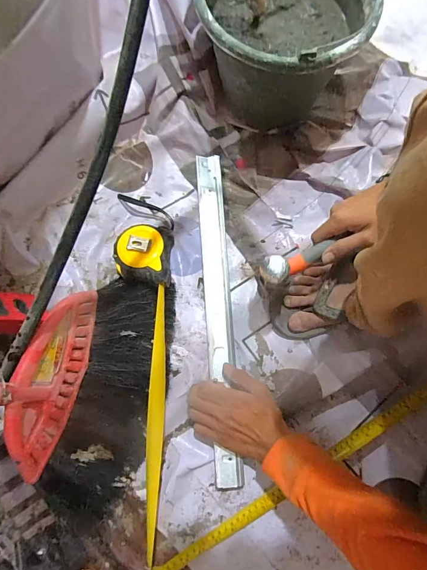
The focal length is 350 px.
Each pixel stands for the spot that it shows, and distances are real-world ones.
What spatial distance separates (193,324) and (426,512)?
0.43 metres

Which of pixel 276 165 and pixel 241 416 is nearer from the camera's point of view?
pixel 241 416

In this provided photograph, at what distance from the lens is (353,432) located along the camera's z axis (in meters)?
0.48

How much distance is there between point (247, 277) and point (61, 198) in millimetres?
328

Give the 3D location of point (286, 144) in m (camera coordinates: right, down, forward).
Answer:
(0.123, -0.232, 0.610)

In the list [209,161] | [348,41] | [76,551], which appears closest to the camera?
[76,551]

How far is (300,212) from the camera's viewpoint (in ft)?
1.94

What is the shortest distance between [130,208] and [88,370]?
0.908ft

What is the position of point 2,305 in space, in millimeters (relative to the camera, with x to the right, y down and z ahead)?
(-289, 31, 477)

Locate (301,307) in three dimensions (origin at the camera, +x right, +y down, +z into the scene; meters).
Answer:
(0.135, 0.037, 0.528)

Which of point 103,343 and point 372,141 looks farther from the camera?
point 372,141

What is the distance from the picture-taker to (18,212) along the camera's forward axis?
0.53 m

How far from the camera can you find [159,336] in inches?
20.45

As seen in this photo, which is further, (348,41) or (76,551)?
(348,41)

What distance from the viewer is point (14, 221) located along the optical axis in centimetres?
53.0

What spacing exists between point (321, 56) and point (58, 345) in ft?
1.62

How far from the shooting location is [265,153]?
61.2 centimetres

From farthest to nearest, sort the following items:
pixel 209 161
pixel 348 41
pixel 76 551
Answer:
pixel 209 161, pixel 348 41, pixel 76 551

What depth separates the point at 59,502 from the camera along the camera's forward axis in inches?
15.87

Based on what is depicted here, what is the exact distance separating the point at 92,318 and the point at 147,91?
394 millimetres

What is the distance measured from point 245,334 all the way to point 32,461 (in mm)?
324

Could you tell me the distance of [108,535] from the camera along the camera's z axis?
0.45 m

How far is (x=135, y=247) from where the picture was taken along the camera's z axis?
0.53 metres
